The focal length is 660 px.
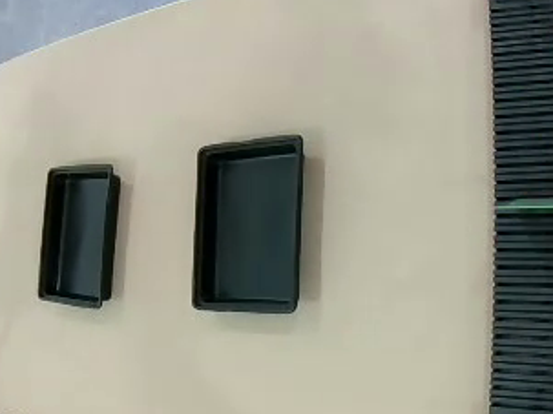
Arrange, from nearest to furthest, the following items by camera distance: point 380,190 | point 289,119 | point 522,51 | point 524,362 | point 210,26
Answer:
point 524,362 → point 522,51 → point 380,190 → point 289,119 → point 210,26

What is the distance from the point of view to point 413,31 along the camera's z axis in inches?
26.59

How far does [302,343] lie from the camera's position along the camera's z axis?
2.281 ft

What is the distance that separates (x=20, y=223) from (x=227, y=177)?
0.409m

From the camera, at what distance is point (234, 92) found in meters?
0.790

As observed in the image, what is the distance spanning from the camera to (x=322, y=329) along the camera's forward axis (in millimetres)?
685

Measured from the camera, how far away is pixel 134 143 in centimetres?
86.9

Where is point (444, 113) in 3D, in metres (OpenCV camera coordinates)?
(0.168, -0.097, 0.645)

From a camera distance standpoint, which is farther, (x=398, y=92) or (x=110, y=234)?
(x=110, y=234)

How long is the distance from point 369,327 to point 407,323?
42 mm

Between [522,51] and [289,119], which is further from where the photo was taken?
[289,119]

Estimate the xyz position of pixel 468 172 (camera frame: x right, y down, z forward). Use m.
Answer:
(0.187, -0.037, 0.624)

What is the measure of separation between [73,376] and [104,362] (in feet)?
0.234

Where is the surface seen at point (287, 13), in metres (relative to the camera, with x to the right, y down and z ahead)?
(0.011, -0.233, 0.764)

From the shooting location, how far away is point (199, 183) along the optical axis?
0.762 m

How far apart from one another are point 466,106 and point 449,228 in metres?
0.125

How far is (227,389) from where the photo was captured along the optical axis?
738mm

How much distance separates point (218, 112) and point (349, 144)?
7.37 inches

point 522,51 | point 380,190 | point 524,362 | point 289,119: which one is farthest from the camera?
point 289,119

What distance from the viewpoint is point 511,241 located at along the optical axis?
568mm

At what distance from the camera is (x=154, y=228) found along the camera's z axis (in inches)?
32.66

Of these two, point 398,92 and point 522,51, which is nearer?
point 522,51

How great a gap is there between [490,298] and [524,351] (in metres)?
0.067
